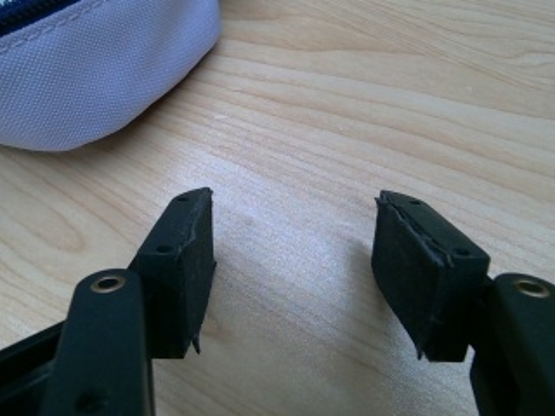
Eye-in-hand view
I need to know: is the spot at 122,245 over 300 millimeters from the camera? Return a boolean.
false
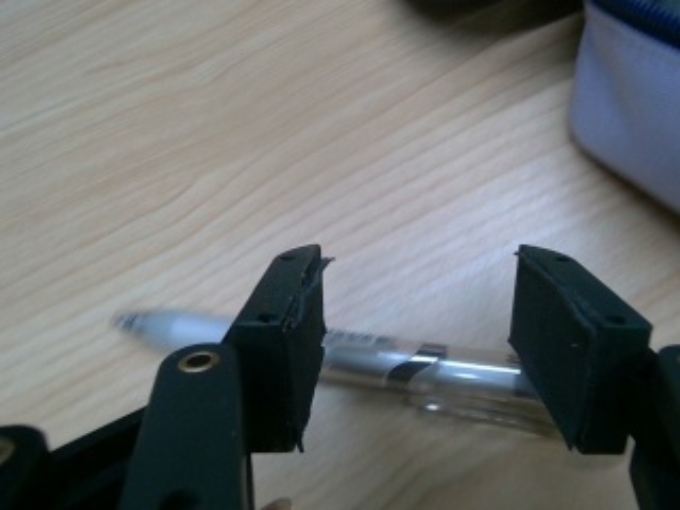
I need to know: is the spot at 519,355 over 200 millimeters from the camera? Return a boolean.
false
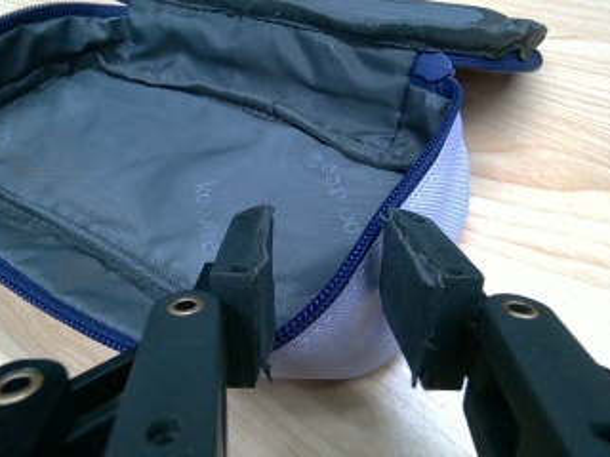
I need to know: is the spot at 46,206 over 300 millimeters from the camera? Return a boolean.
false
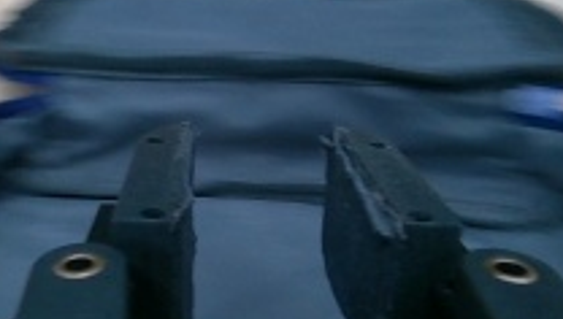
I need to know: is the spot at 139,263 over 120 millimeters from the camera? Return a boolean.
false
